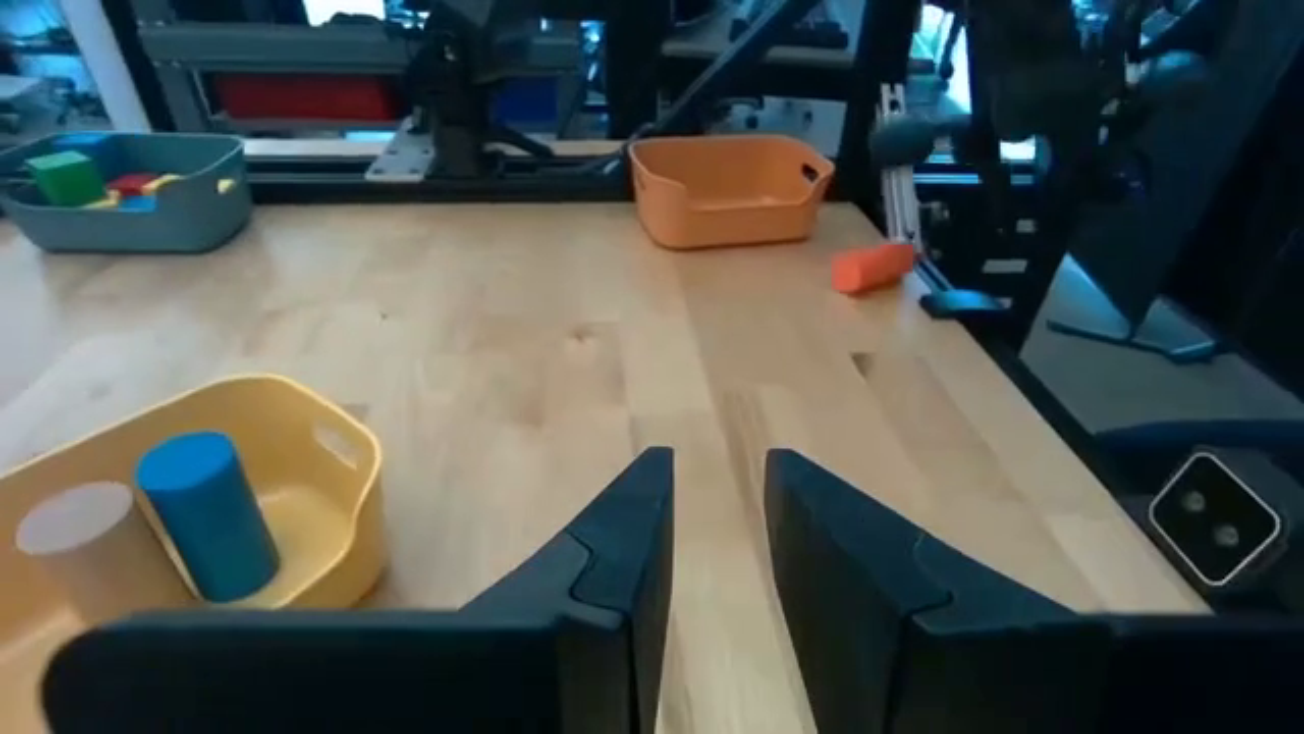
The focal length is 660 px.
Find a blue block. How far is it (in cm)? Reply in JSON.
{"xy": [192, 480], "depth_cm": 22.3}
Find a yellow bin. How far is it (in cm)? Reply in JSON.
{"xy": [310, 451], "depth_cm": 29.1}
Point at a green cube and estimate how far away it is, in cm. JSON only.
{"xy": [70, 182], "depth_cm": 46.3}
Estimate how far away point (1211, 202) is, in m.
1.902
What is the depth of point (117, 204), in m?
0.480
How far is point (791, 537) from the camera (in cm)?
9.0
